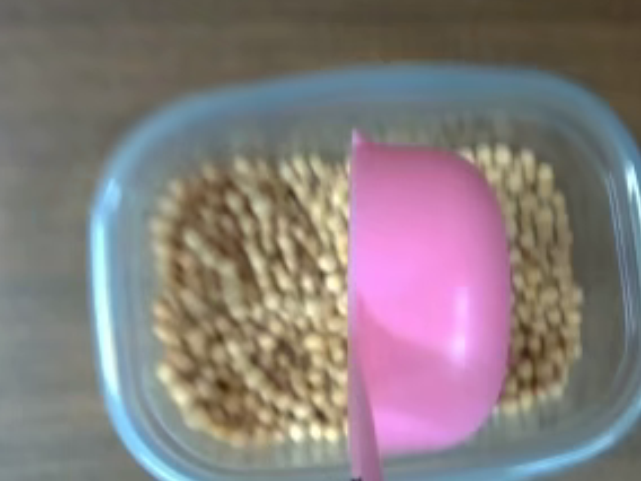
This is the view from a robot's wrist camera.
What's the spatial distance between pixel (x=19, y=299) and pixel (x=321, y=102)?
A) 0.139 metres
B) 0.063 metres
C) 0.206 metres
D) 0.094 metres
A)
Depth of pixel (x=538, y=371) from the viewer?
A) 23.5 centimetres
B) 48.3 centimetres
A)
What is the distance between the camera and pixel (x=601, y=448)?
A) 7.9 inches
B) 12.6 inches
A)
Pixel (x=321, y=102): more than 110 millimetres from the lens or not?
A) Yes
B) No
A)
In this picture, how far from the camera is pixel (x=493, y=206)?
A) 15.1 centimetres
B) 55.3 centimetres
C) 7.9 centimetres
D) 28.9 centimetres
A)
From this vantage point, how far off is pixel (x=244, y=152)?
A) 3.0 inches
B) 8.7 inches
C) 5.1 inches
B)
